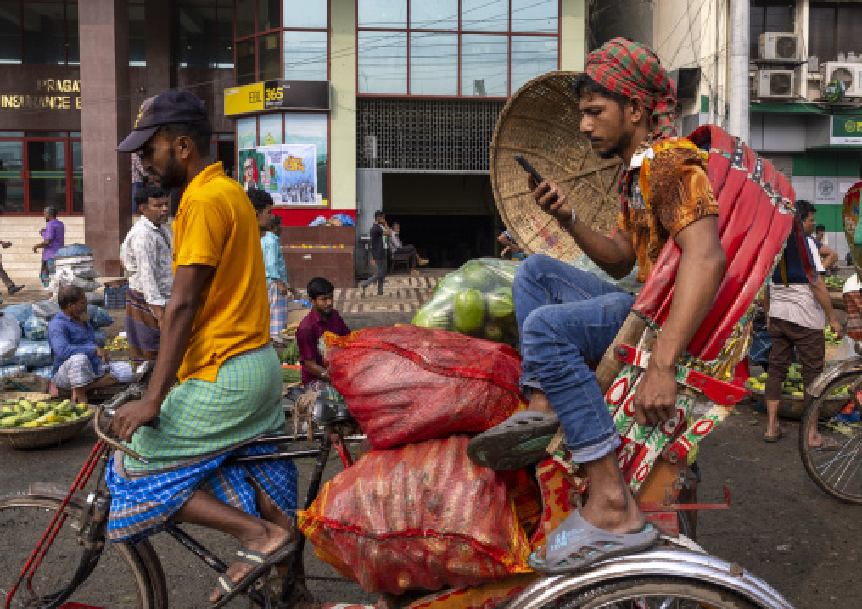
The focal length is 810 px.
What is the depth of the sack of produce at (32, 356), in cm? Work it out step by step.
Edges: (8, 359), (51, 359)
True span ≈ 39.6 cm
Apparent span = 51 - 8 = 43 px
Distance = focal length × true span / apparent span = 810 × 39.6 / 43 = 746.0 cm
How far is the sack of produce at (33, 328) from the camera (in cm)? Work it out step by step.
Edges: (21, 325), (48, 325)
True span ≈ 24.8 cm
Apparent span = 48 - 21 = 27 px
Distance = focal length × true span / apparent span = 810 × 24.8 / 27 = 744.0 cm
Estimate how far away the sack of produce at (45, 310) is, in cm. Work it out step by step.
Edges: (32, 310), (60, 310)
True span ≈ 27.1 cm
Apparent span = 60 - 32 = 28 px
Distance = focal length × true span / apparent span = 810 × 27.1 / 28 = 784.0 cm
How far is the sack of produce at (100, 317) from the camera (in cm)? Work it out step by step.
Edges: (88, 319), (114, 319)
True span ≈ 28.8 cm
Apparent span = 114 - 88 = 26 px
Distance = focal length × true span / apparent span = 810 × 28.8 / 26 = 897.2 cm
